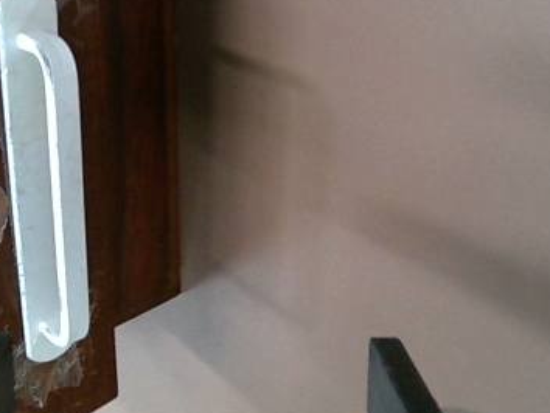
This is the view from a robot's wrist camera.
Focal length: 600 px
Hey, is the white handle near (x=41, y=93) within 0.11 m of your fingertips right now?

nope

